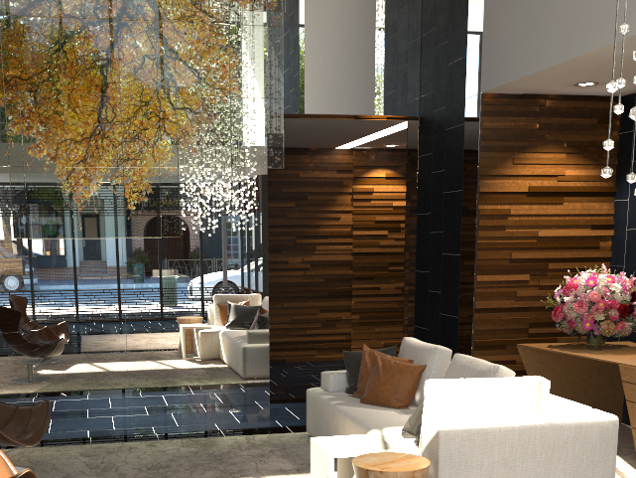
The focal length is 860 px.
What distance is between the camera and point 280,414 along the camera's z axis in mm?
7941

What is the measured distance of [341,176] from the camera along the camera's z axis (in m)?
11.7

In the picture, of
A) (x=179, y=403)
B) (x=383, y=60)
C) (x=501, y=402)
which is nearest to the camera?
(x=501, y=402)

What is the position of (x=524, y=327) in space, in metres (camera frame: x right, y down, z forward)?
(1.82, 0.79, 7.67)

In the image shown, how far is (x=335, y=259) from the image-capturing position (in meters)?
11.7

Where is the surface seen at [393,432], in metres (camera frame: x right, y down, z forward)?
(0.48, 1.22, 5.35)

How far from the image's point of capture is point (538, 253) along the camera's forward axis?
769 cm

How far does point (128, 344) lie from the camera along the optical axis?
8114 mm

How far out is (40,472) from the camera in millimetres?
5822

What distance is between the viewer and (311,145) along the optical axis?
37.3ft

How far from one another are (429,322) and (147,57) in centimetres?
357

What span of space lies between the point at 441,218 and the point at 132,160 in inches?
115

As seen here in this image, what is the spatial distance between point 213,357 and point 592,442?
455cm

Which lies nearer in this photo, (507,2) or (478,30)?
(507,2)

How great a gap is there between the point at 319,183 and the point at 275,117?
4.11 metres

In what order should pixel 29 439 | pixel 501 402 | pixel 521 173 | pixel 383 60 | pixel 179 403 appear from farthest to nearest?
pixel 383 60
pixel 179 403
pixel 521 173
pixel 29 439
pixel 501 402

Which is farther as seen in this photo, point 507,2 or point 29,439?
point 507,2

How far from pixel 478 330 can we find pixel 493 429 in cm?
323

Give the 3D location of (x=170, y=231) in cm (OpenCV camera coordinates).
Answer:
(-125, -6, 732)

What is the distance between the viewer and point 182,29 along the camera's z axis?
736 cm

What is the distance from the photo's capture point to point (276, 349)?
37.7 ft

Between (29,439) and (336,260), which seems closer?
(29,439)

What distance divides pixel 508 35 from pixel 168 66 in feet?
8.84
